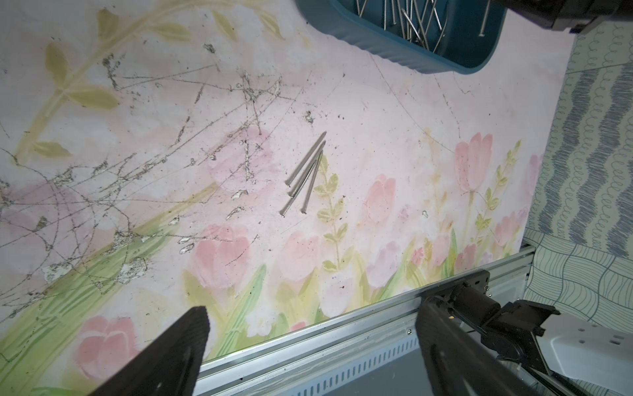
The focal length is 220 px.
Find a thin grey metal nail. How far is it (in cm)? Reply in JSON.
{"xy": [295, 172], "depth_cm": 25.9}
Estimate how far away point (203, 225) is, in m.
0.230
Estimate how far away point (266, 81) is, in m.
0.225
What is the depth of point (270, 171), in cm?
24.7
